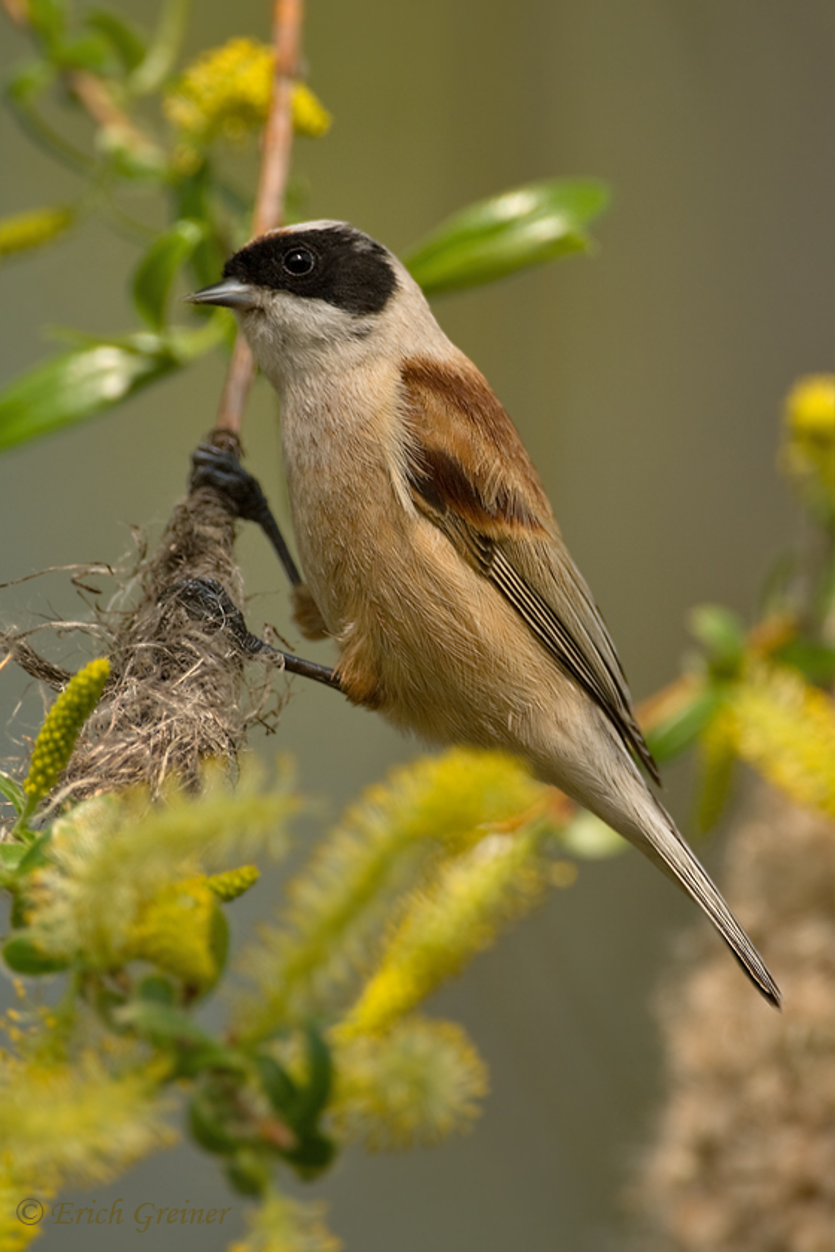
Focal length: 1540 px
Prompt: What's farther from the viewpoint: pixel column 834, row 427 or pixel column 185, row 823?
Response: pixel column 834, row 427

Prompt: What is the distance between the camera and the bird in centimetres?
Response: 16.9 cm

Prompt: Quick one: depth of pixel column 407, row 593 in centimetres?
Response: 16.5 cm

